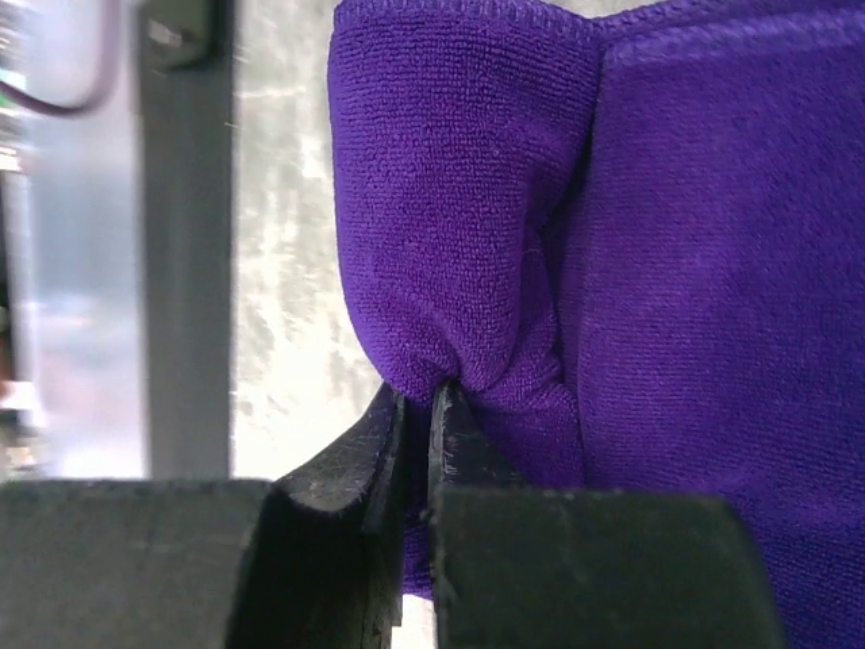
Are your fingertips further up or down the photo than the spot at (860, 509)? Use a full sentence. In the photo, the fingertips appear further up.
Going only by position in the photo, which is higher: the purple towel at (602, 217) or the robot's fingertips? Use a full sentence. The purple towel at (602, 217) is higher in the photo.
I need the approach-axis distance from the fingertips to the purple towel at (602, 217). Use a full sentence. Depth-wise, along the approach, the purple towel at (602, 217) lies in front of the fingers by 1.7 centimetres.
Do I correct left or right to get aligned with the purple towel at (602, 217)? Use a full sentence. With respect to the fingers, the purple towel at (602, 217) is located on the right.
